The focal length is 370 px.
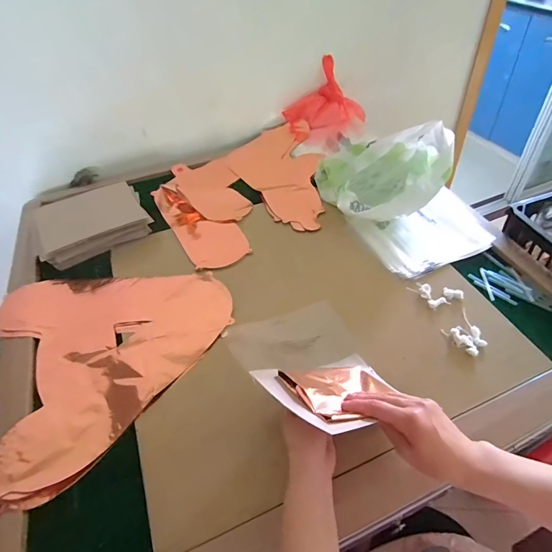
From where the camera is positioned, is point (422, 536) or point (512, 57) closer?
point (422, 536)

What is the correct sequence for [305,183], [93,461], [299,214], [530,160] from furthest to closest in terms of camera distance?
[530,160]
[305,183]
[299,214]
[93,461]

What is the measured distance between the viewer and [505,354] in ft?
1.738

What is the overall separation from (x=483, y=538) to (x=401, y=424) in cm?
53.0

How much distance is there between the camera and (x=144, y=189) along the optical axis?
0.928 meters

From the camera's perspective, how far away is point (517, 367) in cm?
51.1

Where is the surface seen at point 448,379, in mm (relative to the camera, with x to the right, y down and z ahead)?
(265, 158, 533)

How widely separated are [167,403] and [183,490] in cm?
11.8

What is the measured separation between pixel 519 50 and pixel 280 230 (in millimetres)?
2259

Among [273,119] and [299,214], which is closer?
[299,214]

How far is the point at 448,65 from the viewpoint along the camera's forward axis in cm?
125.9

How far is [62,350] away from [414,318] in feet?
1.889

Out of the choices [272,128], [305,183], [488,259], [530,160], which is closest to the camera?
[488,259]

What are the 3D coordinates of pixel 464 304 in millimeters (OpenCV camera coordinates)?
(326, 49, 607)

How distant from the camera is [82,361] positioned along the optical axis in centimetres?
59.0

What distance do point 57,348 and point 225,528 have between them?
386 millimetres

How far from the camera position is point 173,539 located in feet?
1.381

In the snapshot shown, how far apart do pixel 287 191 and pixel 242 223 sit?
0.464ft

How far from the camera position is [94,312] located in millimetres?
664

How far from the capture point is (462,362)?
0.540 metres

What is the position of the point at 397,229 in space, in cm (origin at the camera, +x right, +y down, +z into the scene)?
(25.4, -9.5, 75.1)

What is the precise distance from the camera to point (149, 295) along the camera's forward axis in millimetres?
676

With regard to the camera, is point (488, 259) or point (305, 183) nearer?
point (488, 259)
